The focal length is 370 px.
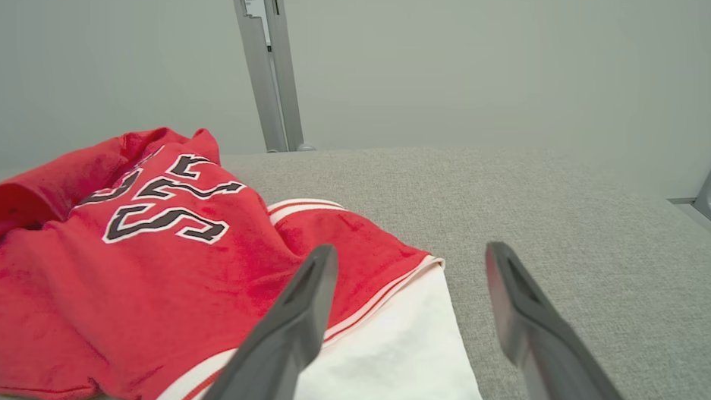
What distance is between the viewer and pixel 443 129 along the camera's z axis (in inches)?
29.20

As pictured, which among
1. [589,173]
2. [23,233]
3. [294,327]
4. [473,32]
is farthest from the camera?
[473,32]

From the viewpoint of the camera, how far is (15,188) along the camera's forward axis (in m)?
0.238

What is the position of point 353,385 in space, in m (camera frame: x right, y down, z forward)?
(-0.001, 0.085, 0.167)

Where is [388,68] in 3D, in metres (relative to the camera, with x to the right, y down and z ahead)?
(0.061, -0.234, 0.684)

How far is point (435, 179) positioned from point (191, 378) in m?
0.264

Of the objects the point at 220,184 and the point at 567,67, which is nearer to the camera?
the point at 220,184

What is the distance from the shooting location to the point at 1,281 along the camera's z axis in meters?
0.210

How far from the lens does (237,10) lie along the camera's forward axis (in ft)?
2.075

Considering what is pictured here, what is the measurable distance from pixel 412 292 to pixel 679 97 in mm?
830

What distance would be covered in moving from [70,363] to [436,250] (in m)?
0.214

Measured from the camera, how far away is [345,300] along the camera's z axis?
20.8cm

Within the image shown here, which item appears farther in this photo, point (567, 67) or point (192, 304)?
point (567, 67)

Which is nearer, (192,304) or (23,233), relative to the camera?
(192,304)

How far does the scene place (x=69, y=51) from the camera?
658mm

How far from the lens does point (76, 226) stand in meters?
0.232

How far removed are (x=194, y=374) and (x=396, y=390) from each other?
0.293ft

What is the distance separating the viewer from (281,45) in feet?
2.193

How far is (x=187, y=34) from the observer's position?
0.648m

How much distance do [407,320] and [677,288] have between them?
19.2cm

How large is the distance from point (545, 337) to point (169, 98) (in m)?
0.754

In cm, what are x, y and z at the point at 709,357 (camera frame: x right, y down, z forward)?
(19.7, 8.8, 17.9)

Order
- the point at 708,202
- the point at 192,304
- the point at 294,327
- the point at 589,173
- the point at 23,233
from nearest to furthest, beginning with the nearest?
the point at 294,327 < the point at 192,304 < the point at 23,233 < the point at 589,173 < the point at 708,202
